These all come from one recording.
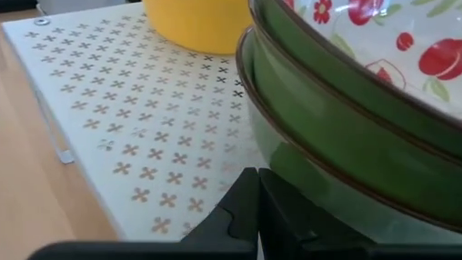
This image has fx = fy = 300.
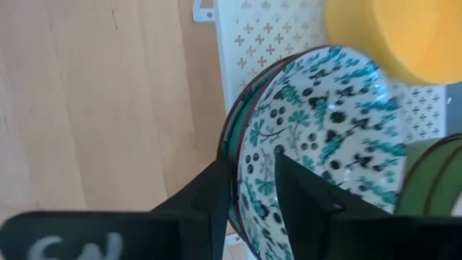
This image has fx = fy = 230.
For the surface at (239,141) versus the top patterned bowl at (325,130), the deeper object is the top patterned bowl at (325,130).
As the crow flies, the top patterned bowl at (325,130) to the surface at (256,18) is 9.5 cm.
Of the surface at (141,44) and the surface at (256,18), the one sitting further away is the surface at (141,44).
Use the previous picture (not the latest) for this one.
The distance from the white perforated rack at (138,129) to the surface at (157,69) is 5.8 cm.
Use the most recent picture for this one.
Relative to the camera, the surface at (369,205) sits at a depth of 6.4 cm.
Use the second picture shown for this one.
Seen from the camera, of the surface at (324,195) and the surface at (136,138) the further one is the surface at (136,138).
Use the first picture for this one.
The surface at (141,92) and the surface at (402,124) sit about 14.8 cm from each other.
